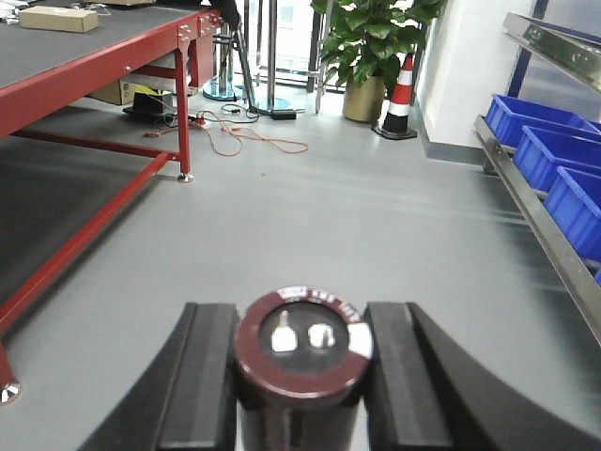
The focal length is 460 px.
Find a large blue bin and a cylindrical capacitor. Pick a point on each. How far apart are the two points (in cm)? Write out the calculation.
Large blue bin: pixel (543, 150), depth ~ 182.6 cm
Cylindrical capacitor: pixel (303, 342), depth ~ 9.9 cm
Difference in the image plane ~ 98.2 cm
Depth difference = 182.6 - 9.9 = 172.7 cm
Straight-line distance = sqrt(difference in the image plane**2 + depth difference**2) = sqrt(98.2**2 + 172.7**2) = 198.7 cm
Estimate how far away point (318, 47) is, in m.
3.78
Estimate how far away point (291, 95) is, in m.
3.71
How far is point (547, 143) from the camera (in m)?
2.06
